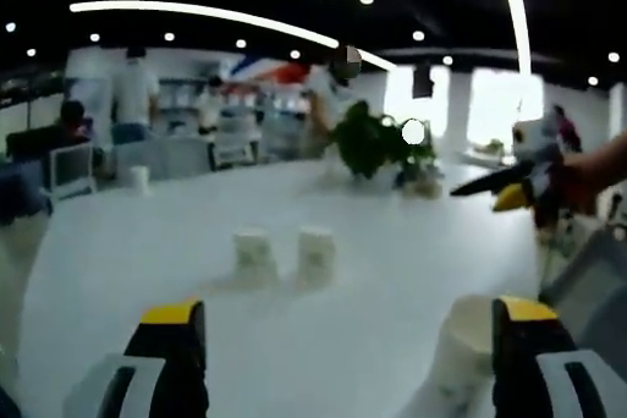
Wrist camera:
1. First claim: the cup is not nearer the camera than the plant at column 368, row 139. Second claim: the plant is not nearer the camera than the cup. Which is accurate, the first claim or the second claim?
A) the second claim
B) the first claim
A
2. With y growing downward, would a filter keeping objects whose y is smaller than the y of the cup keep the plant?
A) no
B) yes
B
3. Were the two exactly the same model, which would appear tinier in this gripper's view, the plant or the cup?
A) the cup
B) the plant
B
